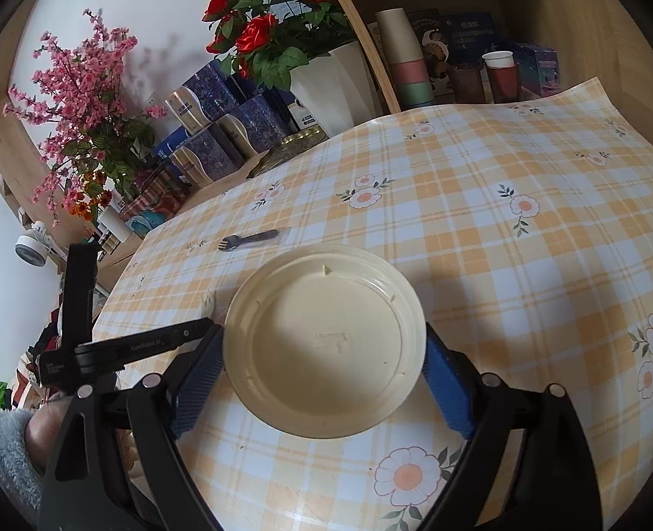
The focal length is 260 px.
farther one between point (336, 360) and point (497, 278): point (497, 278)
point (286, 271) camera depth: 4.8 inches
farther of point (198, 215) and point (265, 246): point (198, 215)
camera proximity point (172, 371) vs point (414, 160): point (172, 371)
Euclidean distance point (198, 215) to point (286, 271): 19.8 inches
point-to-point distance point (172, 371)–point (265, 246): 9.9 inches
